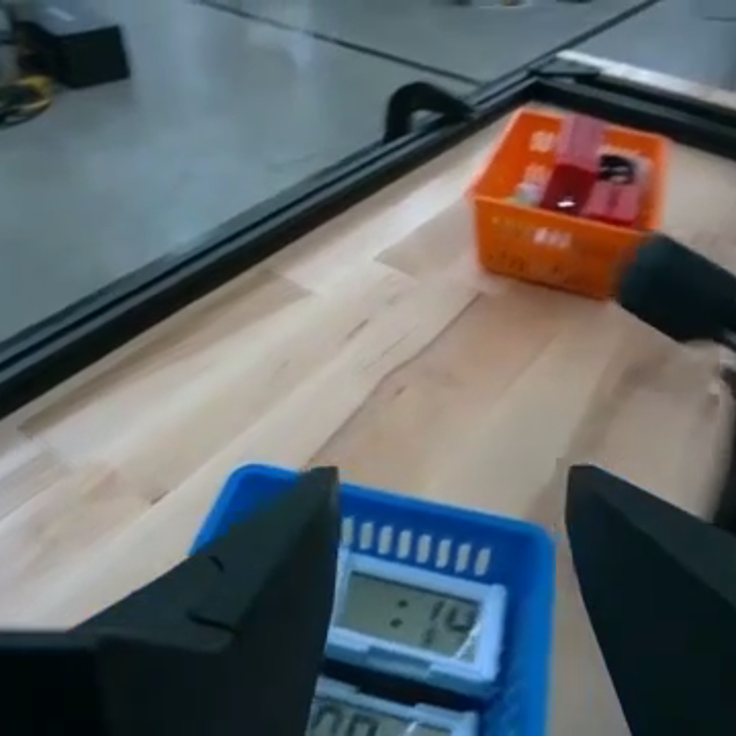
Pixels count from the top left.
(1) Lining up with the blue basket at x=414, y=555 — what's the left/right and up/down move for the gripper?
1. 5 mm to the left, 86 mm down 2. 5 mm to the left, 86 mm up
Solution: 1
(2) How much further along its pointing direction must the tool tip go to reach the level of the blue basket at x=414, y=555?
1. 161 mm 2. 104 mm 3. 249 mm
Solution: 2
